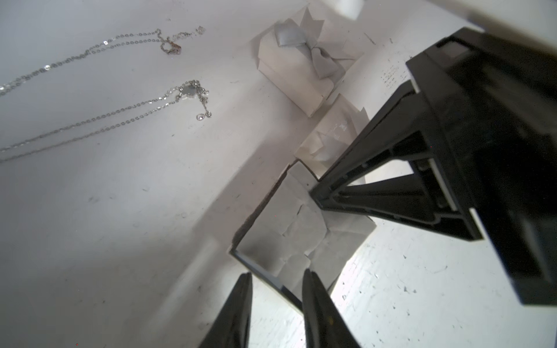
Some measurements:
Input: Relative to the gripper, how far over to the left or right is the grey bow in inches?
Output: Right: 0.6 inches.
Input: Give the along-axis distance from the fingertip plane to the grey bow.
1. 19.9 inches 2. 5.3 inches 3. 10.3 inches
Output: 2. 5.3 inches
